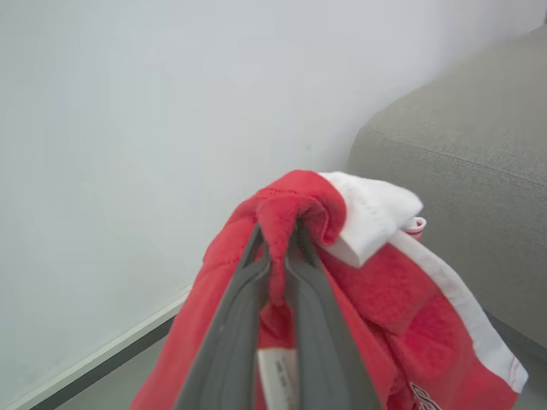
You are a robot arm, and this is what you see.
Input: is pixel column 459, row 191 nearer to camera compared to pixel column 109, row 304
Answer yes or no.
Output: Yes
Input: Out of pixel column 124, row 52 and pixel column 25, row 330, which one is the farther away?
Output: Pixel column 25, row 330
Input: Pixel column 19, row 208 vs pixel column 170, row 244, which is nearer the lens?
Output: Pixel column 19, row 208
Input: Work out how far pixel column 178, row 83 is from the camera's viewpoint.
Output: 43.4 cm
